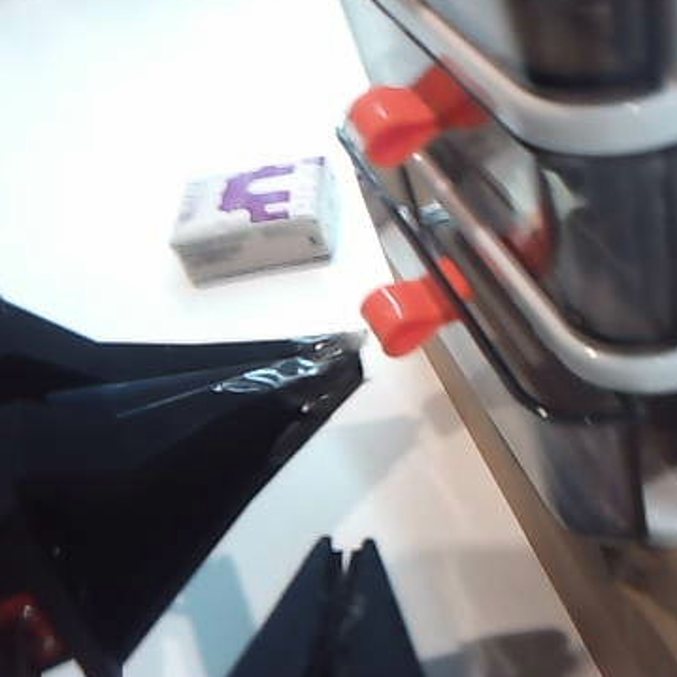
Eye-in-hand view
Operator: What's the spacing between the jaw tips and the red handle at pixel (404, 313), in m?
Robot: 0.109 m
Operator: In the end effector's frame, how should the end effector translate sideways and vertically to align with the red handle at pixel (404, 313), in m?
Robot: right: 0.001 m, then down: 0.039 m
